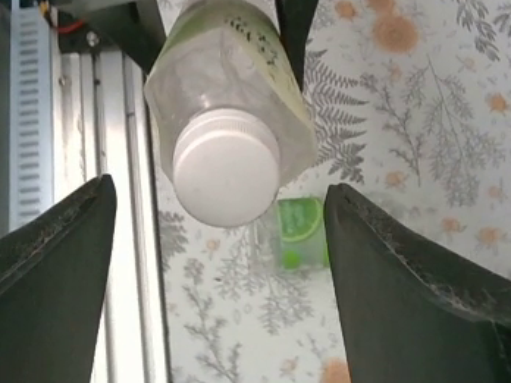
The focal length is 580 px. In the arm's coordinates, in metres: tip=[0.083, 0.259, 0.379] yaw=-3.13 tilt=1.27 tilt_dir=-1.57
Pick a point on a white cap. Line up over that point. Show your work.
White cap: pixel (228, 165)
Where the gripper would land: (219, 198)
Offset right in the picture ≈ 0.002 m
Offset up in the picture ≈ 0.007 m
Picture right, in the arm's axes = (cos(yaw), sin(yaw)) = (cos(-3.13), sin(-3.13)) = (-1.000, -0.012)
Picture up, in the arm's axes = (-sin(yaw), cos(yaw)) = (0.012, -1.000)
Move = offset right × picture right + offset up × picture up = 0.002 × (-1.000, -0.012) + 0.007 × (0.012, -1.000) = (-0.002, -0.007) m
Target = tip + move = (0.083, 0.259) + (-0.002, -0.007) = (0.081, 0.252) m
Length of the move = √((-0.002)² + (-0.007)²) = 0.007 m
Lined up already (within 0.02 m)? 0.007 < 0.02, so yes
